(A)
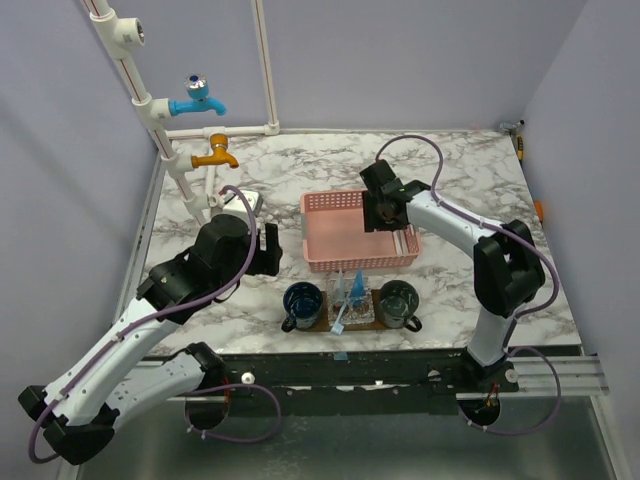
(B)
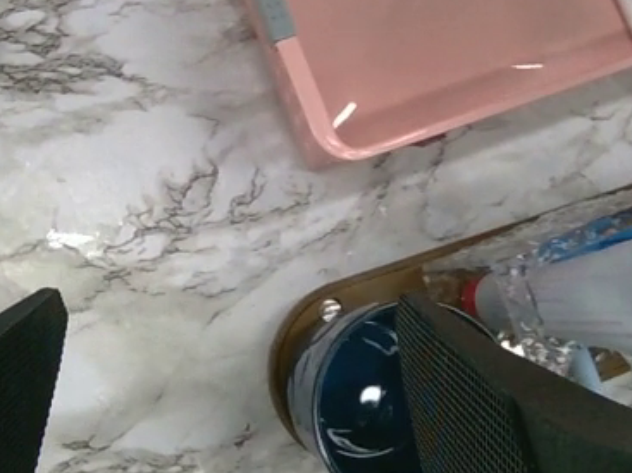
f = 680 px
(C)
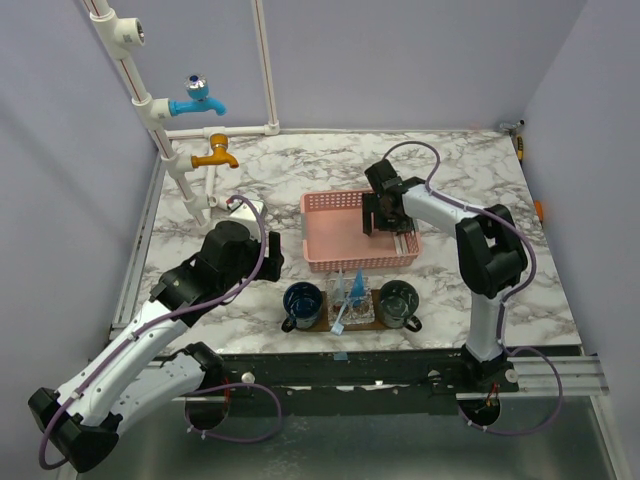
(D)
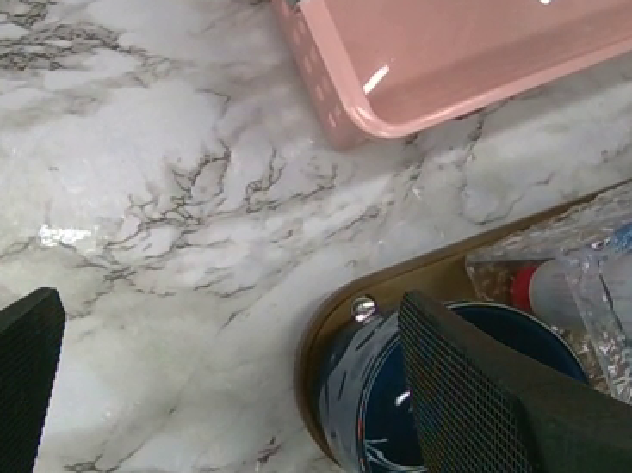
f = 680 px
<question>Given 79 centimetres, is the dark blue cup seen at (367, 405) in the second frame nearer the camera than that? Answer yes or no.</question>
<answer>Yes</answer>
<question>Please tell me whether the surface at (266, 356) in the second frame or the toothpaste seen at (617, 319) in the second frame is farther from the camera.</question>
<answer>The surface at (266, 356) in the second frame</answer>
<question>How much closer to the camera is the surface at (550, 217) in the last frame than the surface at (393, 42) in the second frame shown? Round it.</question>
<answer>7 centimetres</answer>
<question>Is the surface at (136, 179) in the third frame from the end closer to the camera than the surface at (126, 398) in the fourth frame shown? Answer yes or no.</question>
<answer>No</answer>
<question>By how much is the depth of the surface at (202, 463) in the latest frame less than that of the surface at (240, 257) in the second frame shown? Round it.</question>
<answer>6 centimetres</answer>
